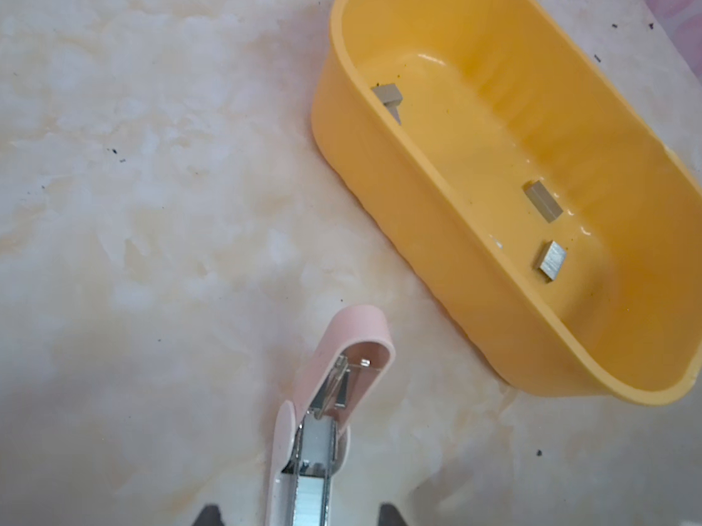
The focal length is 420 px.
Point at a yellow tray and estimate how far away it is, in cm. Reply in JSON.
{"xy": [510, 110], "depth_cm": 29.6}
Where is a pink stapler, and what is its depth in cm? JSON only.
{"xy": [352, 358], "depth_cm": 15.8}
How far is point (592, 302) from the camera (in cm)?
28.1
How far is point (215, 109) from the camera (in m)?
0.242
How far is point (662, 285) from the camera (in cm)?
25.6
